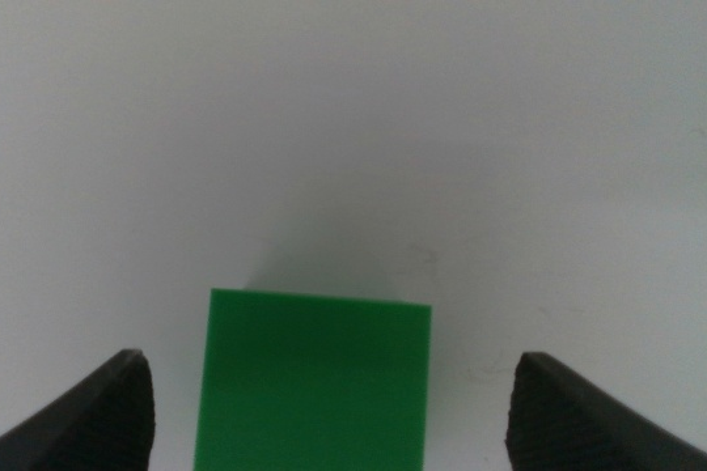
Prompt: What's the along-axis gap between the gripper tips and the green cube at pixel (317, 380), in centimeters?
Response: 2.1

